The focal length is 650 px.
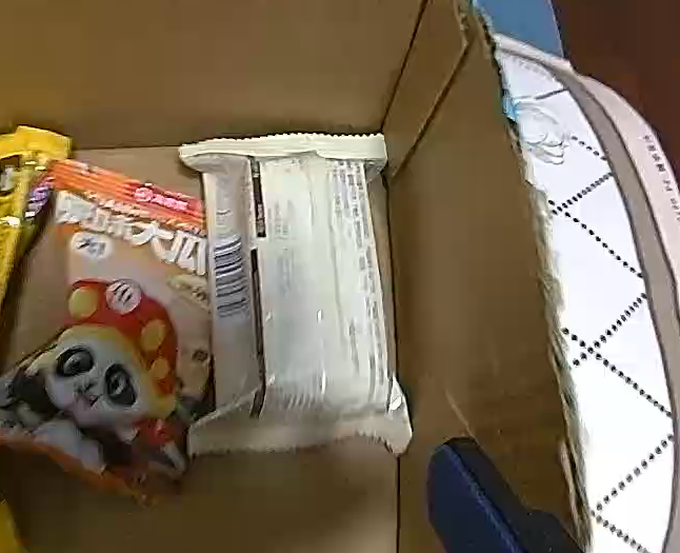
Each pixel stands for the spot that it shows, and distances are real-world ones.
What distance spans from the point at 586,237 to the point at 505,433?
0.503ft

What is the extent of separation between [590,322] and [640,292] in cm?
4.1

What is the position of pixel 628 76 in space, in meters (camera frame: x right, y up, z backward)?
(0.603, 0.388, -1.189)

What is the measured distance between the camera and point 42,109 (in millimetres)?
211

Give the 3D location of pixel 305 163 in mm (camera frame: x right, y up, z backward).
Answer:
(-11, 38, -218)

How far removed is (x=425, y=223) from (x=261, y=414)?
8.0 cm

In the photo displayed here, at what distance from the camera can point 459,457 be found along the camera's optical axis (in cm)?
10.5

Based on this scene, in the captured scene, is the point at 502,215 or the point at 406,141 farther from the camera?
the point at 406,141

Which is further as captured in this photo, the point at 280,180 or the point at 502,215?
the point at 280,180

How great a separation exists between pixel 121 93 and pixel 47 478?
13.9 centimetres

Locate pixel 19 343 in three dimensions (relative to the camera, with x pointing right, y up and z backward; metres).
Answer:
(-0.104, -0.023, -0.194)

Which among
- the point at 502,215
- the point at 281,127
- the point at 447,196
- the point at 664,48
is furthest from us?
the point at 664,48

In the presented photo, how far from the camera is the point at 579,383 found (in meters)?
0.25

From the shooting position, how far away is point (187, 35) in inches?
7.44

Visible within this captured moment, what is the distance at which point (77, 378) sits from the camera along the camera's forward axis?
0.19 metres

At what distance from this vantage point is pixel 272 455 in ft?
0.72

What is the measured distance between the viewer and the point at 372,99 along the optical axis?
0.23 metres

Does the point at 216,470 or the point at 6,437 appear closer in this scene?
the point at 6,437

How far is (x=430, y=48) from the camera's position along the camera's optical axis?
0.19 m

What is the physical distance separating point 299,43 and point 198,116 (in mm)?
52

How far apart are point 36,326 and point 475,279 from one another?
13.8 cm

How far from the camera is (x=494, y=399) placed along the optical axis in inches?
6.58

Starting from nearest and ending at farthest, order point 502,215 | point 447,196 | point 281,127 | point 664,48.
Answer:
point 502,215, point 447,196, point 281,127, point 664,48
